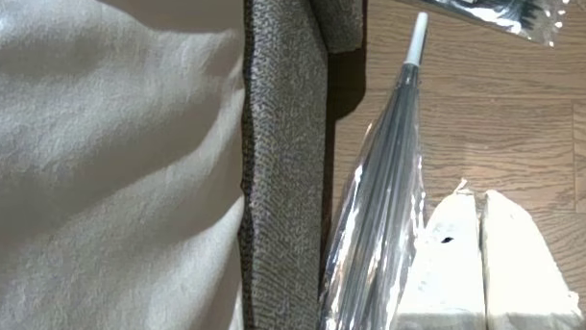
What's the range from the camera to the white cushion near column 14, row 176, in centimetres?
18.5 centimetres
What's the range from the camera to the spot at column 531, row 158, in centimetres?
66.6 centimetres
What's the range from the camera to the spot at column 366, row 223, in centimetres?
65.3 centimetres
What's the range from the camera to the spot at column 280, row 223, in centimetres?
42.1 centimetres
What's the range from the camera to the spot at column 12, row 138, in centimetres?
18.4 centimetres
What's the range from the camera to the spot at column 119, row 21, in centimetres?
24.3 centimetres
